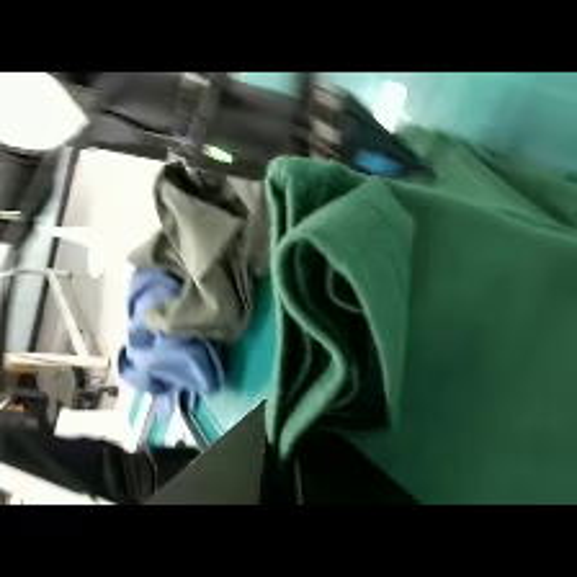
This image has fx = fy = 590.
Where along the depth axis is the point at (264, 292), counting from the camera? 0.697 metres
Along the viewing direction, how far away is the point at (511, 155)? 0.443 metres
How much is the distance from the point at (382, 104) to the point at (258, 282)? 0.243 metres
Which object has the greater depth, the point at (258, 282) or the point at (191, 485)? The point at (258, 282)
From where this photo was taken, how far away is the point at (209, 189)? 0.699 metres
Can you tell how far the point at (382, 104) is from the camera? 0.560 metres
